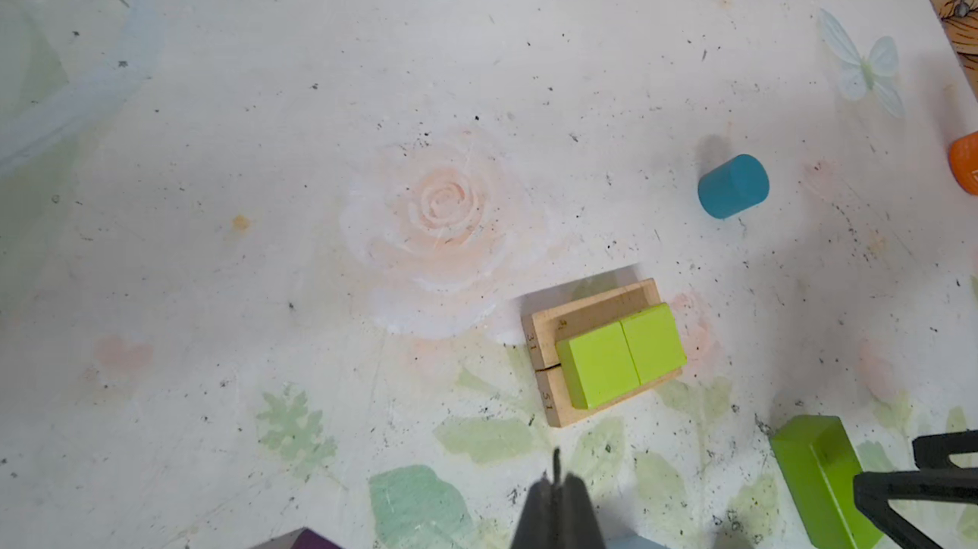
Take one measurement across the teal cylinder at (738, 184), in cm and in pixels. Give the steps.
Real span ≈ 4.2 cm
Edge pixels: (701, 203), (765, 171)
Span in the image = sqrt((765 - 701)^2 + (203 - 171)^2) = 72 px
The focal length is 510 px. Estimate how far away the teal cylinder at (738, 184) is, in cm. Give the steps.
Depth = focal length * real span / span in the image = 510 * 4.2 / 72 = 29.8 cm
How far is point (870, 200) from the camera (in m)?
0.40
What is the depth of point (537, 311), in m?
0.26
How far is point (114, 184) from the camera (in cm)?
20.1
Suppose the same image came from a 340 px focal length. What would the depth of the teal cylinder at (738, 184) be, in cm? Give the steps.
Depth = focal length * real span / span in the image = 340 * 4.2 / 72 = 19.8 cm
